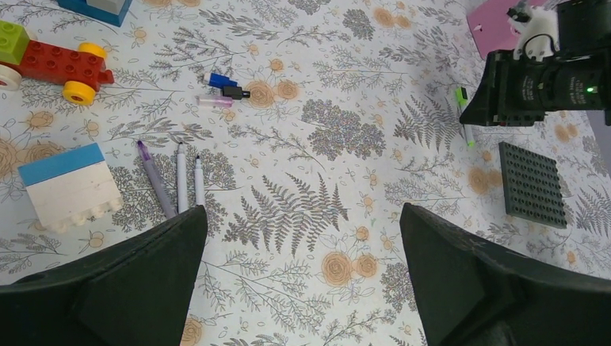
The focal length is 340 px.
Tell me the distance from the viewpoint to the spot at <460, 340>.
92mm.
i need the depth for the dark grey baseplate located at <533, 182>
Roughly 576mm.
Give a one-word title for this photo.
Markers
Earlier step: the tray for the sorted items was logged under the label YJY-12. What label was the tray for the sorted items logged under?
The tray was logged under the label YJY-12.
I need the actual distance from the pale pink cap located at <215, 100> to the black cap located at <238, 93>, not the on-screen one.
That's roughly 30mm.
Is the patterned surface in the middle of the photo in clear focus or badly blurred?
In clear focus
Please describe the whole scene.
Several markers, some pen caps and toy building blocks are spread over a pale surface printed with leaves and flowers. Two dark gripper fingers reach in from the bottom of the photo. At the upper right, another dark gripper is beside a thin white and green item, near a dark studded plate and a pink object.
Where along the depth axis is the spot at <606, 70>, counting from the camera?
Roughly 333mm from the viewpoint.
